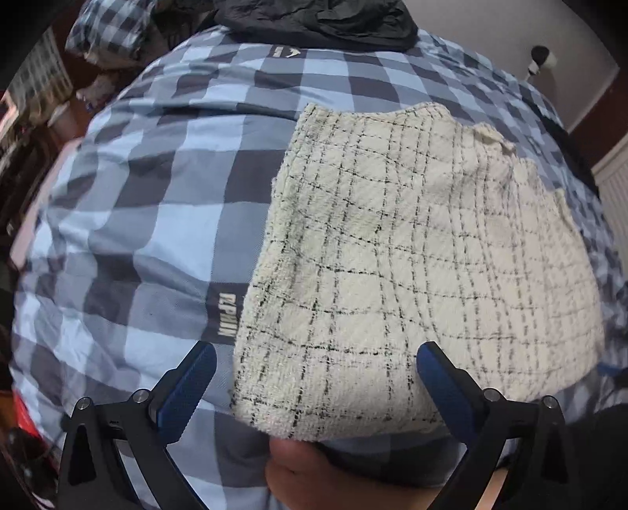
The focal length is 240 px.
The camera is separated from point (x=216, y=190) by 8.8 inches.
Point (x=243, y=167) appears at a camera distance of 9.2 inches.
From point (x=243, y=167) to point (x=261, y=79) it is 8.1 inches.
